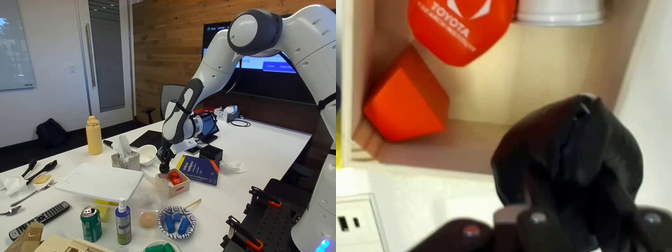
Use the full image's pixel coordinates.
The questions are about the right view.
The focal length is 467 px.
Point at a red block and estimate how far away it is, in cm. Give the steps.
Location: (408, 96)
Edge pixels: (385, 75), (427, 135)
Apparent size = sqrt((427 - 385)^2 + (135 - 75)^2) = 73 px
True size: about 3.7 cm
Depth = focal length * true size / apparent size = 467 * 3.7 / 73 = 23.7 cm
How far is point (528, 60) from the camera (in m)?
0.269
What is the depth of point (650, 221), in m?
0.125
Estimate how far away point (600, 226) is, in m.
0.153
